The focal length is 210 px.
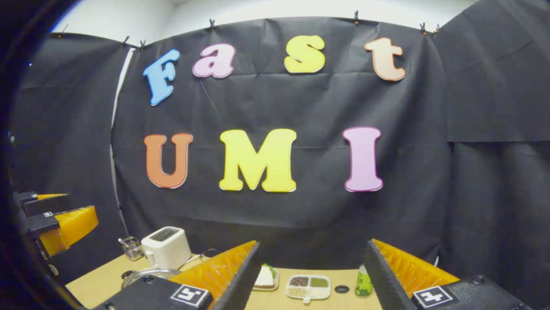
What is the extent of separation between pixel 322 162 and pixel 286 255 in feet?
1.716

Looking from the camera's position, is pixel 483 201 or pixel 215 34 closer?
pixel 483 201

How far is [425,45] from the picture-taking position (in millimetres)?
749

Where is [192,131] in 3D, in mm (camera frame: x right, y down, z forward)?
(-396, -128, 931)

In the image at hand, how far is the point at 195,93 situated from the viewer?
94.4 cm

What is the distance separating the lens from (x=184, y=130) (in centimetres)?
93.2

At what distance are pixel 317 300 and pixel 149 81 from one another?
1.374 m

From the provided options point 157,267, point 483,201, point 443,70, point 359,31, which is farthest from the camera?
point 359,31

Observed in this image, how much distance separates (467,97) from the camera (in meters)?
0.563

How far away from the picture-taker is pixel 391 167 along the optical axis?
2.624ft

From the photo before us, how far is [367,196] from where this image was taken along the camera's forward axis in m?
0.816

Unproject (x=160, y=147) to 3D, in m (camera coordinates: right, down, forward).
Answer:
(-0.580, -0.048, 0.929)

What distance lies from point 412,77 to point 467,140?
42.3cm

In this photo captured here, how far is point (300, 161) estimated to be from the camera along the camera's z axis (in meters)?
0.893

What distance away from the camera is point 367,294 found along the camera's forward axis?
46.9cm

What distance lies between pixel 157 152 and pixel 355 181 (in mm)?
959

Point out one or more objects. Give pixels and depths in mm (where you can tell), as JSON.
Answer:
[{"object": "green bottle", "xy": [363, 282], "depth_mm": 479}, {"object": "glass", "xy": [131, 247]}, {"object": "divided snack dish", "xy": [308, 287], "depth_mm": 587}, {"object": "white toaster", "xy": [166, 247], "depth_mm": 677}]

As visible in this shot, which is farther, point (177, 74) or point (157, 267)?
point (177, 74)
